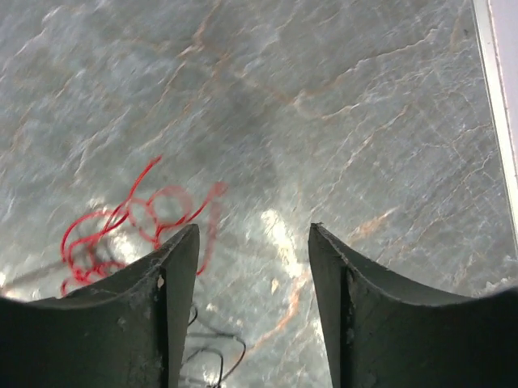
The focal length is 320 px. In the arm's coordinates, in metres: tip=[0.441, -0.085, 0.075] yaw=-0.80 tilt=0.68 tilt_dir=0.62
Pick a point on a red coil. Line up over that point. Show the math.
Red coil: at (121, 214)
Spot straight below the gripper: (242, 204)
Error right in the image ≈ -0.076 m
Error up in the image ≈ -0.003 m
Image right, in the arm's axes = (cos(yaw), sin(yaw)) = (cos(-0.80), sin(-0.80)) = (0.697, -0.717)
Image up, in the arm's axes = (-sin(yaw), cos(yaw)) = (0.717, 0.697)
Move = error right × image right + error up × image up = -0.076 × (0.697, -0.717) + (-0.003) × (0.717, 0.697) = (-0.055, 0.052) m
New position = tip + move = (0.441, -0.085) + (-0.055, 0.052) = (0.386, -0.033) m
Length of the move = √((-0.055)² + 0.052²) = 0.076 m
Lined up before the move (within 0.02 m)? 0.076 ≥ 0.02, so no
